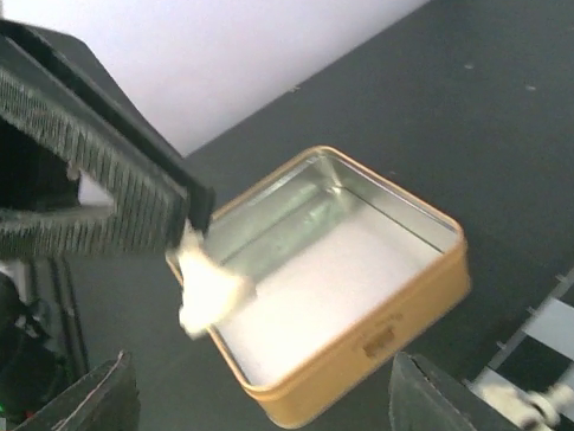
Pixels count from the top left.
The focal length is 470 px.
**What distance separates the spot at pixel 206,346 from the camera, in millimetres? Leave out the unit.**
394

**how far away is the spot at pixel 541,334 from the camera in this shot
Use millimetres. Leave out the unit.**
292

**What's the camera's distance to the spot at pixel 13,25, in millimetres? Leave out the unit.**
124

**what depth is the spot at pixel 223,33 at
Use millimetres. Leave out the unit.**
661

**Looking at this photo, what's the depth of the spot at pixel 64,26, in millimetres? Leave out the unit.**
558

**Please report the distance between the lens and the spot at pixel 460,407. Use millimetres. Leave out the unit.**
69

